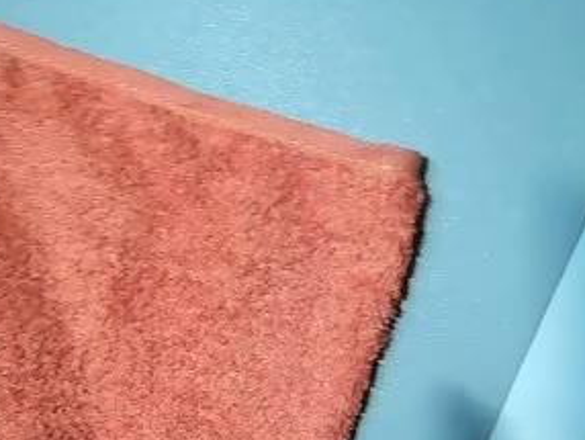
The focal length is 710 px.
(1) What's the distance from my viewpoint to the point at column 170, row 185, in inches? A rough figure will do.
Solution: around 7 in
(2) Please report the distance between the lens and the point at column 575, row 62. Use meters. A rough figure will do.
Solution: around 0.16 m
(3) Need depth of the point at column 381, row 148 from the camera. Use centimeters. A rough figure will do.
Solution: around 16 cm
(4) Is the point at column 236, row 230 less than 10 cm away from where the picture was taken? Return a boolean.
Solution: false
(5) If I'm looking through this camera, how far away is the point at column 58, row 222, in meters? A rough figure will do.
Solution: around 0.18 m
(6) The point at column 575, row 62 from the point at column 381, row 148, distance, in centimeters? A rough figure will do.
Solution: around 5 cm
